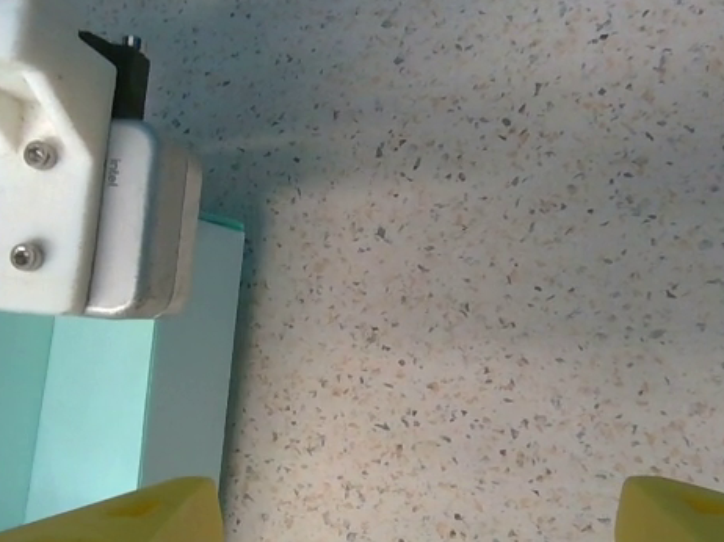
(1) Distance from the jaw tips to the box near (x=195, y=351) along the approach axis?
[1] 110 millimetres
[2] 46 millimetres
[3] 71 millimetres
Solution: [1]
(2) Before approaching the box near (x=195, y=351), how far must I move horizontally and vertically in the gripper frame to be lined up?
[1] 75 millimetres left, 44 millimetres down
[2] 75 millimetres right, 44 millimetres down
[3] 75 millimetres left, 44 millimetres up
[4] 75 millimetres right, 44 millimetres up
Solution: [1]
